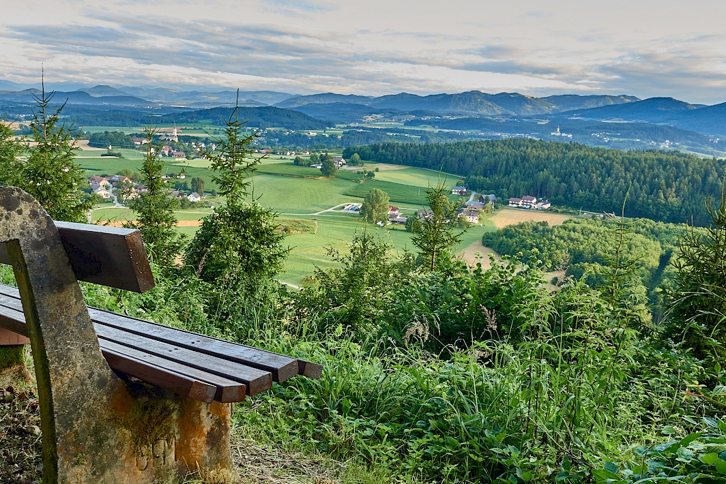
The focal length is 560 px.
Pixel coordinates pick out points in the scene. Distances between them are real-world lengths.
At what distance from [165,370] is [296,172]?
184 ft

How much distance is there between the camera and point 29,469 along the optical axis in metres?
2.49

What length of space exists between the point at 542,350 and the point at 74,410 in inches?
110

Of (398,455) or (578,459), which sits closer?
(578,459)

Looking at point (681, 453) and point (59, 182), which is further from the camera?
point (59, 182)

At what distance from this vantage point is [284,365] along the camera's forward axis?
217 cm

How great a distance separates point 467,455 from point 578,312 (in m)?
1.15

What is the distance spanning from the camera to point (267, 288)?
348 inches

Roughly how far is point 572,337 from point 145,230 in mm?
10600

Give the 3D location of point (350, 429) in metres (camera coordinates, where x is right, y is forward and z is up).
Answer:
(-0.07, 3.20, -1.07)

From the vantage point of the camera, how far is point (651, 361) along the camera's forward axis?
5.92 meters

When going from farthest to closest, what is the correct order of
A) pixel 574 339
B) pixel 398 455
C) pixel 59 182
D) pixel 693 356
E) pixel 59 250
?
pixel 59 182 → pixel 693 356 → pixel 574 339 → pixel 398 455 → pixel 59 250

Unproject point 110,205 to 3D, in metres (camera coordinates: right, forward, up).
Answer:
(-9.24, 20.67, 1.33)

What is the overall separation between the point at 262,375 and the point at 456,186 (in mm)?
61626

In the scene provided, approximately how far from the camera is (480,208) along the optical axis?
157ft

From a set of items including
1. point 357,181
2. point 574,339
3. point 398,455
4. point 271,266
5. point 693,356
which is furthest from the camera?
point 357,181

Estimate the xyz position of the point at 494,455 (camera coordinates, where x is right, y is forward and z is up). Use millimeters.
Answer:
(687, 2934, -1119)

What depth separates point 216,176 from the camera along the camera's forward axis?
1062cm

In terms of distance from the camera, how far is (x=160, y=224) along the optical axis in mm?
13061

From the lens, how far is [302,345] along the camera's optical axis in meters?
4.31

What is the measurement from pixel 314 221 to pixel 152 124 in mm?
25426

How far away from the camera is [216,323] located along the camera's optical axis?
611 cm

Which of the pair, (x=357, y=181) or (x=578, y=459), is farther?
(x=357, y=181)
